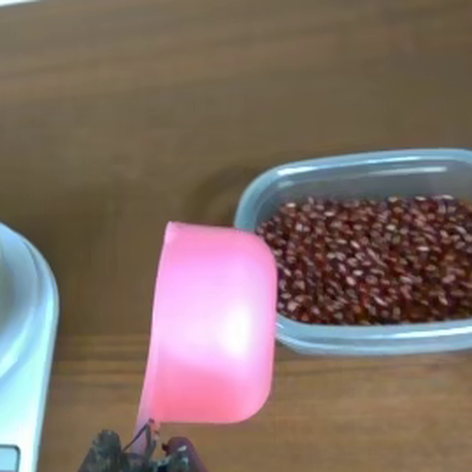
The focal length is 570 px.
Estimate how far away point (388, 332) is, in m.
0.282
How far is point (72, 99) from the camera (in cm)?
51.5
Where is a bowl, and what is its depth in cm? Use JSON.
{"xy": [464, 174], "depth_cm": 33.0}
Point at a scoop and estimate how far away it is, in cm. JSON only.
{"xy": [206, 385], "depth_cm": 10.5}
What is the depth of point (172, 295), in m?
0.108
